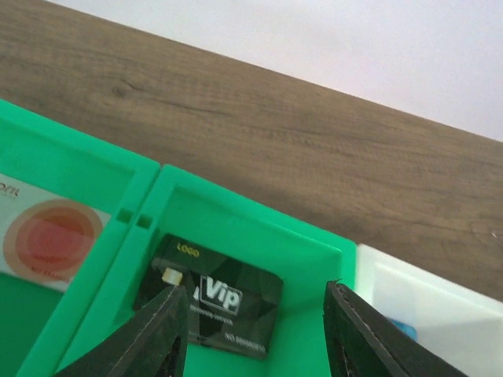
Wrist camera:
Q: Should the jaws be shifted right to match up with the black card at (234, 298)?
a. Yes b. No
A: b
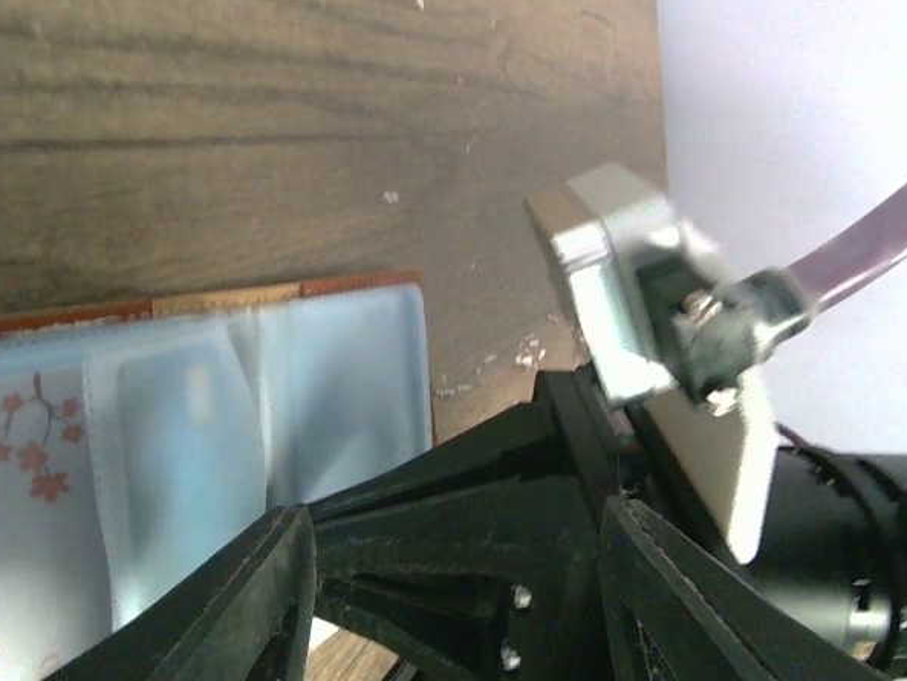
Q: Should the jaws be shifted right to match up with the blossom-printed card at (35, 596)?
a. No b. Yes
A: a
